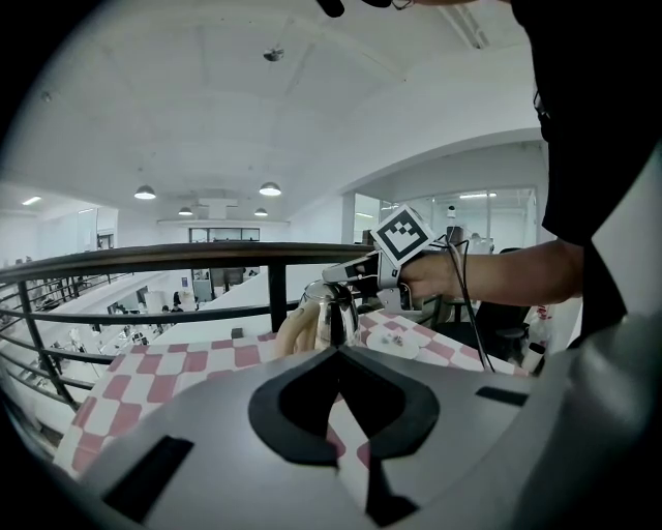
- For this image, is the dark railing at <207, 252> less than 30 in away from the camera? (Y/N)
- Y
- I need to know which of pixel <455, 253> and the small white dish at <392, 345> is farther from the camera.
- The small white dish at <392, 345>
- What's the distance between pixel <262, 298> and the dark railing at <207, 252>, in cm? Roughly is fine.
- Around 161 cm
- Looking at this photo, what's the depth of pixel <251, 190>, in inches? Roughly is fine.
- Around 189 in
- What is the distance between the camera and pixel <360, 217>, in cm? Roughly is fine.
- Around 399 cm
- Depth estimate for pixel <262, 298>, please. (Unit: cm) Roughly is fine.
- Around 186 cm
